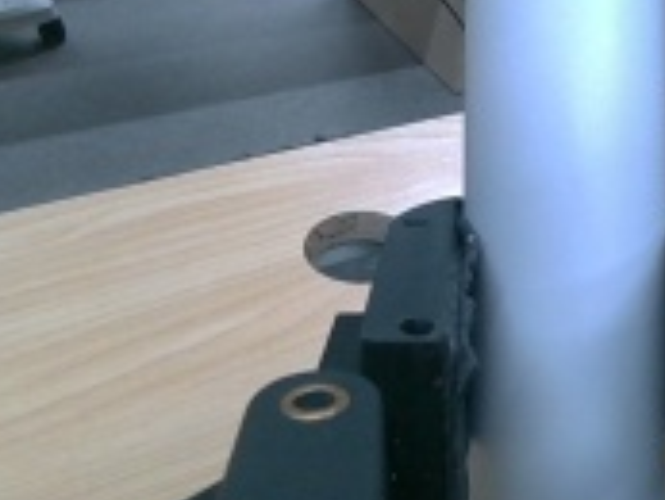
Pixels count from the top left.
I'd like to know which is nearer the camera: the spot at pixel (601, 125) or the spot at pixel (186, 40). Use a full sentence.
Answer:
Of the spot at pixel (186, 40) and the spot at pixel (601, 125), the one nearer the lens is the spot at pixel (601, 125).
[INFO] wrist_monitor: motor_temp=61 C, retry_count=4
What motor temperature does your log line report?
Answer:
61 C
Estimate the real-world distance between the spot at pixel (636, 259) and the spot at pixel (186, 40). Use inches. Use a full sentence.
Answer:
Measured in 3D, the distance from the spot at pixel (636, 259) to the spot at pixel (186, 40) is 74.7 in.
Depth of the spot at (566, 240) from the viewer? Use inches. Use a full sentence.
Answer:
The z-distance from the camera to the spot at (566, 240) is 3.4 in.
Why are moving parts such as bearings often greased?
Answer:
Grease reduces friction and wear between the moving surfaces.
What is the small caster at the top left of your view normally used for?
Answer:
Letting furniture roll around
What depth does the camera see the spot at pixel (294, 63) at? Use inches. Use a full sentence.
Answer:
The distance from the camera to the spot at pixel (294, 63) is 71.3 in.
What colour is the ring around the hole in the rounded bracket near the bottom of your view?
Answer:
Gold or brass
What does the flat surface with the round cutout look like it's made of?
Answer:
Light wood
